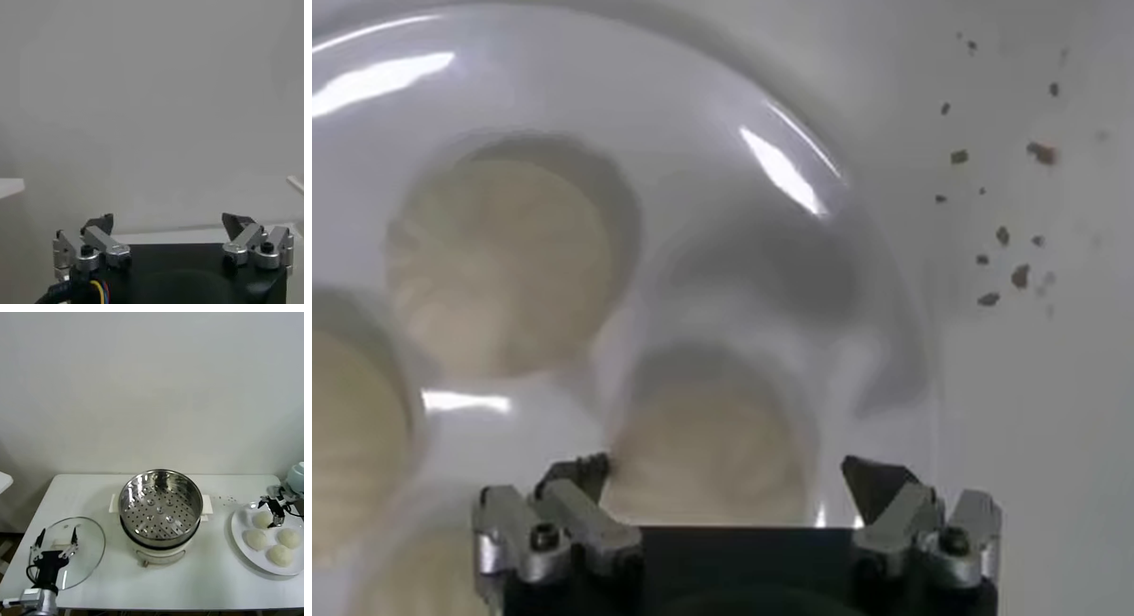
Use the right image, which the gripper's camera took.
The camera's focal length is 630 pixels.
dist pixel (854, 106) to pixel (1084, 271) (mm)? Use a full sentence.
Between pixel (854, 106) and pixel (1084, 271), the distance is 132mm.
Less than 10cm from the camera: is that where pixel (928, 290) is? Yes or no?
No
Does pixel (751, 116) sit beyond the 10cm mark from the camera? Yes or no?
Yes
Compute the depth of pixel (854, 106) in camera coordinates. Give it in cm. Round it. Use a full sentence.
The depth of pixel (854, 106) is 27cm.
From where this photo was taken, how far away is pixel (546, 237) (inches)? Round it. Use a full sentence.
The camera sees pixel (546, 237) at a depth of 9in.
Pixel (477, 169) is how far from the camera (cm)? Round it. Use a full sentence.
Measured from the camera, pixel (477, 169) is 23cm away.
